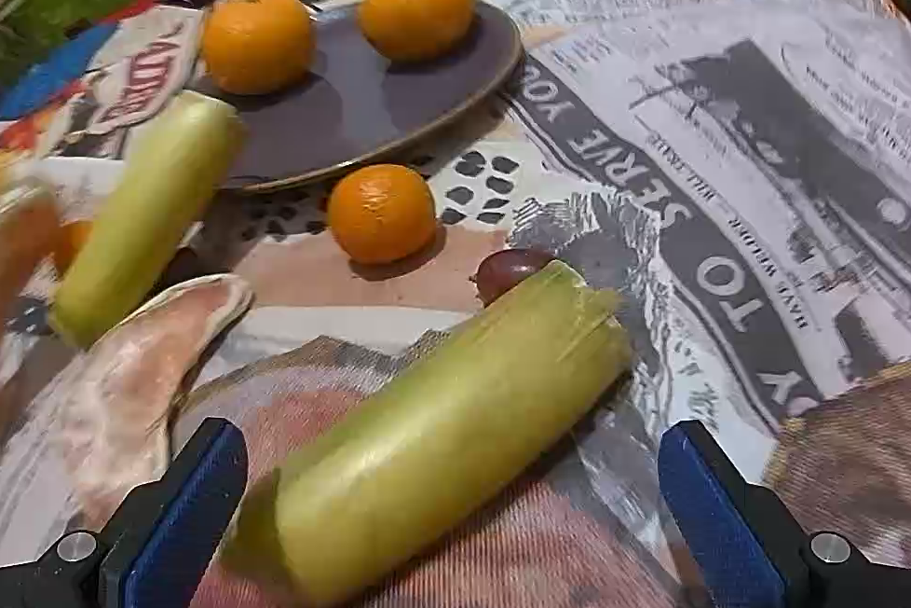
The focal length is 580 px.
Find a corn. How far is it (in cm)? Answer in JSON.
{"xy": [468, 416], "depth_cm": 12.3}
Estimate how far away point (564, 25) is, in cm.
29.0
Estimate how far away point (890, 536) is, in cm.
11.6
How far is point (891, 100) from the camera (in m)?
0.221
